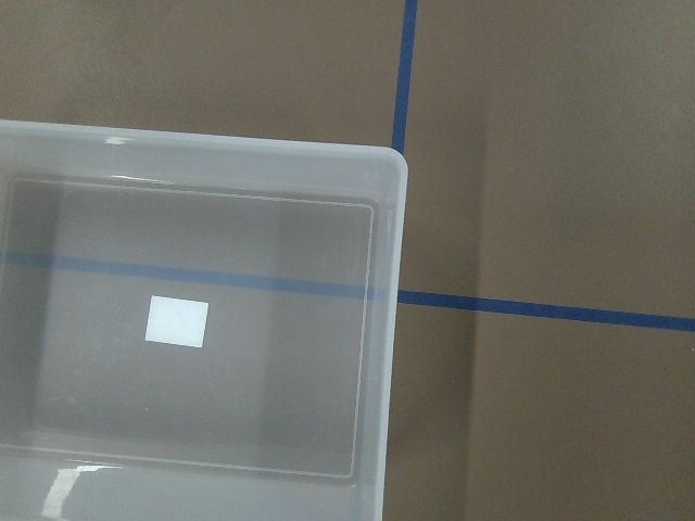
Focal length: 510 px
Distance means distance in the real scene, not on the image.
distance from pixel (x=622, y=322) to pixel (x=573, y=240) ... 0.073m.
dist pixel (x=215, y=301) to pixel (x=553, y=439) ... 0.280m.
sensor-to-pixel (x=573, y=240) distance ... 0.394m.
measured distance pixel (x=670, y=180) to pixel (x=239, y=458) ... 0.399m.
